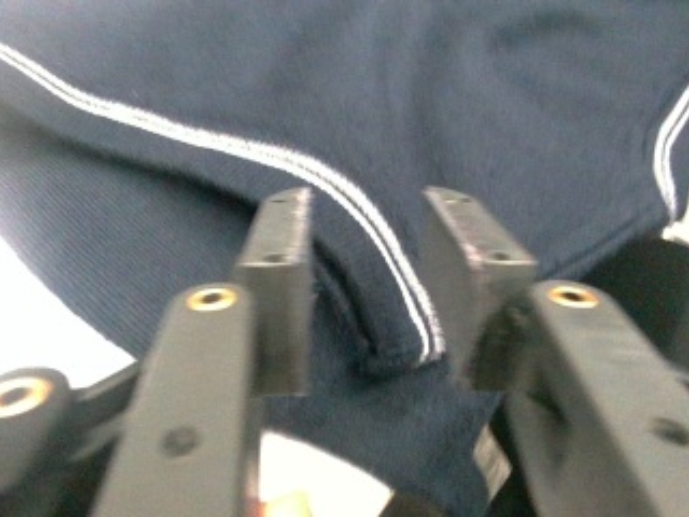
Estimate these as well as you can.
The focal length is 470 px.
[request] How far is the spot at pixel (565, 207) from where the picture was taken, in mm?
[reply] 184 mm
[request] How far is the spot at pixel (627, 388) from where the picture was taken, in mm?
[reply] 60 mm
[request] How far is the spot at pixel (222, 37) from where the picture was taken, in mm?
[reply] 201 mm
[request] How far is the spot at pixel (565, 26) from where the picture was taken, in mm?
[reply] 250 mm
